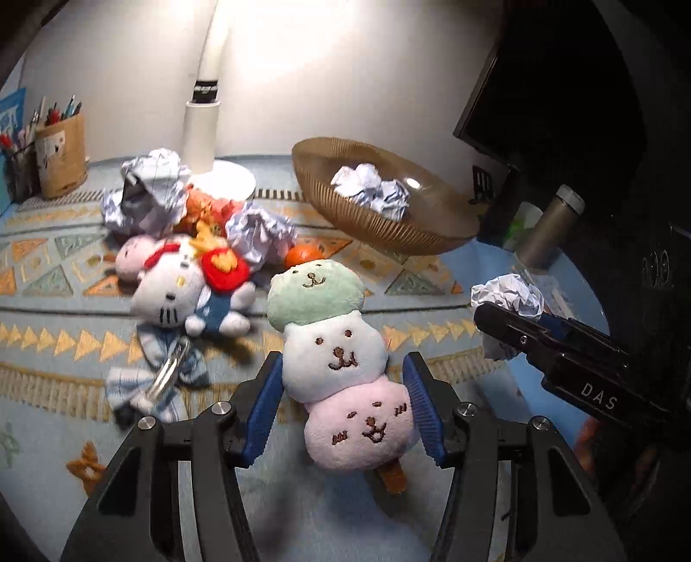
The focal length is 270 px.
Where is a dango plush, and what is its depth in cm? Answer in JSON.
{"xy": [333, 346], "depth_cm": 11.4}
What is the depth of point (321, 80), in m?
0.310
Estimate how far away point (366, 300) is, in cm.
25.8
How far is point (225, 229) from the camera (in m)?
0.202
